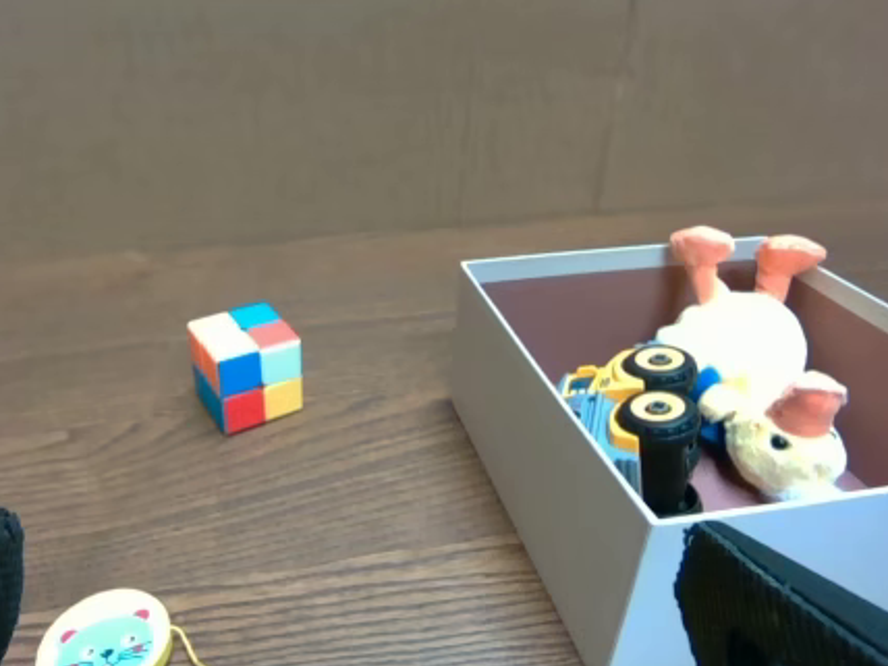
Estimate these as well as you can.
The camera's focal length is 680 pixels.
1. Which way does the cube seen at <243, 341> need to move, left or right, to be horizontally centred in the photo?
right
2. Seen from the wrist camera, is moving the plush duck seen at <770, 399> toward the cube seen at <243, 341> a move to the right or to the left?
left
